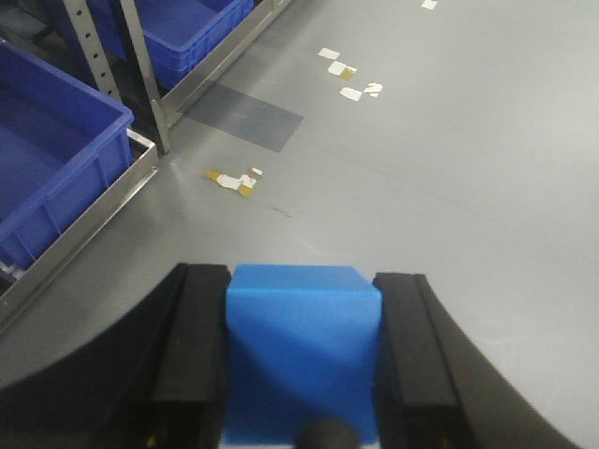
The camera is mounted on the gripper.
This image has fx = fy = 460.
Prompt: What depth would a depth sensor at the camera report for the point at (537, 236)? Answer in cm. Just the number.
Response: 122

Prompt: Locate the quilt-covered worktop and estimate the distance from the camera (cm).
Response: No quilt-covered worktop in view.

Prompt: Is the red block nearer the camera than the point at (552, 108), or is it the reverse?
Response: Not in frame.

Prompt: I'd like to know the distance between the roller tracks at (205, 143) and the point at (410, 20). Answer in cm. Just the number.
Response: No roller tracks in this image.

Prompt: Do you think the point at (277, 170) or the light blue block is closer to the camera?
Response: light blue block

